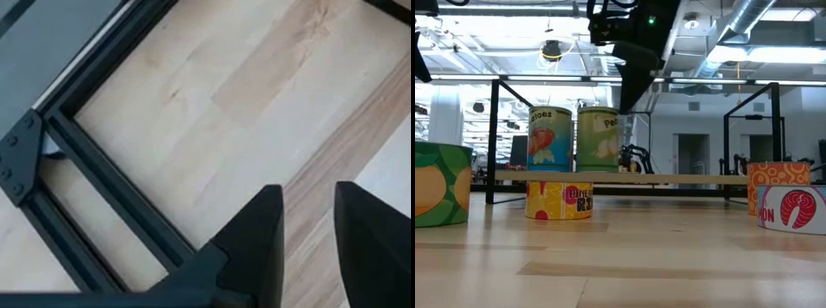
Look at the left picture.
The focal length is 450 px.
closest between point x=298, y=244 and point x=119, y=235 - point x=298, y=244
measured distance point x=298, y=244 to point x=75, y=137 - 19.7 centimeters
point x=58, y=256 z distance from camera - 35.6 centimeters
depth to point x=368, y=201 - 9.0 centimeters
